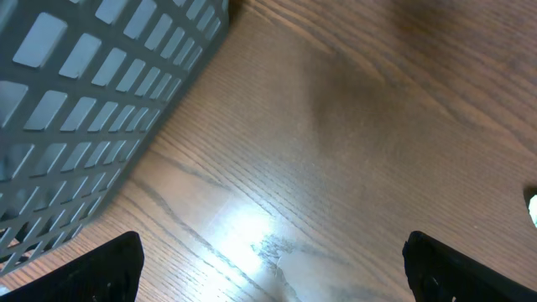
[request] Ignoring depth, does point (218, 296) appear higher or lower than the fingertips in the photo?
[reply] Lower.
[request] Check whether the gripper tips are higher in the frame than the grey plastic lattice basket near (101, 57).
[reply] No.
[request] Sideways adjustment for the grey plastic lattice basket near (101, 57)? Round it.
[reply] 10 centimeters to the left.
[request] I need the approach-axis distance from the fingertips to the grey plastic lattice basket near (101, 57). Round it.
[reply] 10 centimeters.
